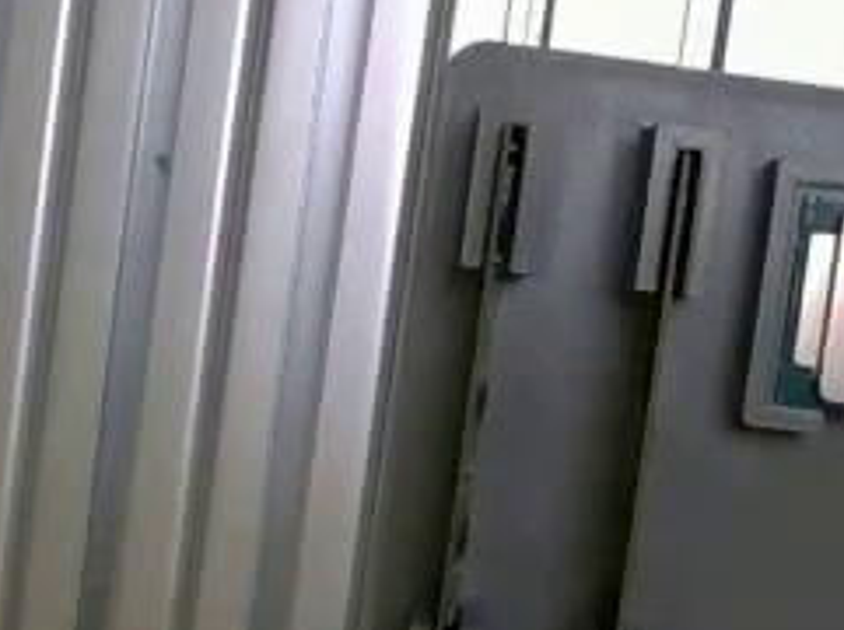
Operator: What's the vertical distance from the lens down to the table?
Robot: ~31.1 cm
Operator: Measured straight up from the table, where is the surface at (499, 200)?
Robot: ~3.2 cm
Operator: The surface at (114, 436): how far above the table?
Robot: ~0.0 cm
